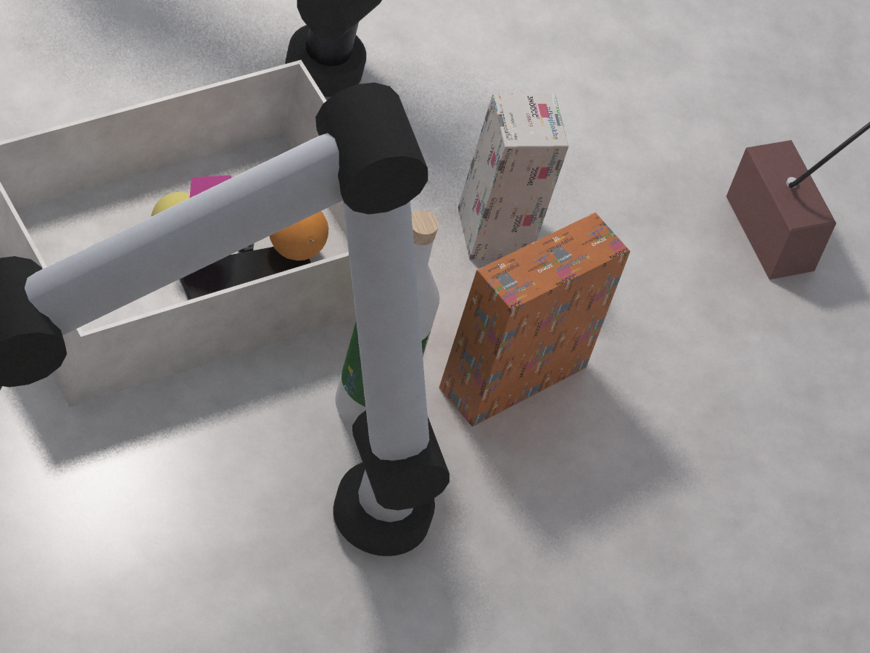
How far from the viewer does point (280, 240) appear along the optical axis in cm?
330.0

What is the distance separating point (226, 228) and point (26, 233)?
56.8cm

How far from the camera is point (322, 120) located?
104.72 inches

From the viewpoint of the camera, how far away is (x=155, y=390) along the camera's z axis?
3213 millimetres

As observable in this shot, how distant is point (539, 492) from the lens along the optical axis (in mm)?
3227

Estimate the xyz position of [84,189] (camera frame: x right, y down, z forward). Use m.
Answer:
(-0.379, -0.148, 3.353)

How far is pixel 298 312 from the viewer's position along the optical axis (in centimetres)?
325.5

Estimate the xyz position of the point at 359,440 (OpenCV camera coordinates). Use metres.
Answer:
(-0.074, 0.113, 3.077)

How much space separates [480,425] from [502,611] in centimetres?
22.9

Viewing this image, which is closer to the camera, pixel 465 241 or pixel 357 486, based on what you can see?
pixel 357 486

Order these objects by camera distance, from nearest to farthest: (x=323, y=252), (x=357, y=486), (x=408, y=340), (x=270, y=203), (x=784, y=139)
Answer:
(x=270, y=203), (x=408, y=340), (x=357, y=486), (x=323, y=252), (x=784, y=139)

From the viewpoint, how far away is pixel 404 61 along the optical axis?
3561mm

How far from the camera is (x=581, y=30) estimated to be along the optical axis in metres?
3.644

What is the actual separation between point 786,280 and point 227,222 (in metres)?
1.009

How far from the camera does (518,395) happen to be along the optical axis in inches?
128.93

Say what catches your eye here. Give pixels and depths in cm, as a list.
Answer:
- box (533, 318): 315.1 cm

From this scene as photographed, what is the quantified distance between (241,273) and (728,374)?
0.539 m

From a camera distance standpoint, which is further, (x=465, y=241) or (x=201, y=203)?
(x=465, y=241)
